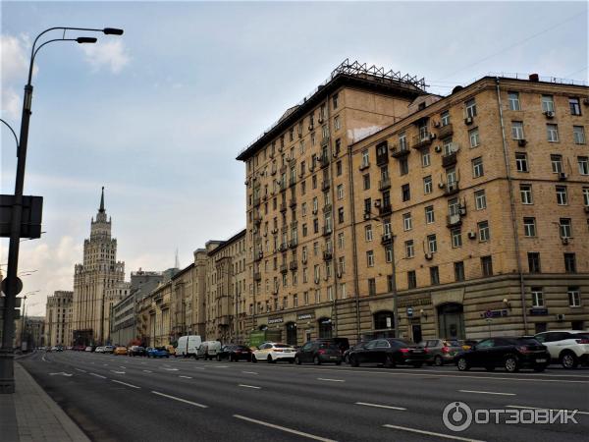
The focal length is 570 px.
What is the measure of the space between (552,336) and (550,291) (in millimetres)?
13519

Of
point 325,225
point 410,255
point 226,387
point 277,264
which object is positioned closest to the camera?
point 226,387

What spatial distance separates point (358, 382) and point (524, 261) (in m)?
24.3

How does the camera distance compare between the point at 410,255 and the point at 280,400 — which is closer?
the point at 280,400

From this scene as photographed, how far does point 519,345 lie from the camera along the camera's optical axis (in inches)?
842

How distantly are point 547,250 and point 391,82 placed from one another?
89.1 ft

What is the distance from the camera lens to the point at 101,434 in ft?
32.5

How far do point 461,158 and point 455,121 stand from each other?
3203 mm

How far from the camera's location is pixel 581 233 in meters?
39.7

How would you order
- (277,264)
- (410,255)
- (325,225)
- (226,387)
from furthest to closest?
(277,264), (325,225), (410,255), (226,387)

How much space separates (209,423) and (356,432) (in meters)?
2.99

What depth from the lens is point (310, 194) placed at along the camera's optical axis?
60875 mm

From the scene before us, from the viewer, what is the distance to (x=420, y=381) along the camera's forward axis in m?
17.5

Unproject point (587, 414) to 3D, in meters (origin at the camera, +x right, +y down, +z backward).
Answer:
(4.98, 3.30, -9.62)

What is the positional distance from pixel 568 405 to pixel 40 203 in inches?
557

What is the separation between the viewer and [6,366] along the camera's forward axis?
15.3 m

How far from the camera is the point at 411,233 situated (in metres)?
46.4

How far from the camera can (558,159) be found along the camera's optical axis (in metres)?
41.0

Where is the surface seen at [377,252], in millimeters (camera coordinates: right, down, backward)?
(7294, 2805, -49750)

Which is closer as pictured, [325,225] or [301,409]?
[301,409]

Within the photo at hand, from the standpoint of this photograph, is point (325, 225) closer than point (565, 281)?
No

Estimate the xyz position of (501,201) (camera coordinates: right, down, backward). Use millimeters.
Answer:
(14142, -1310, -38719)

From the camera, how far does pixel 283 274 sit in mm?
65750
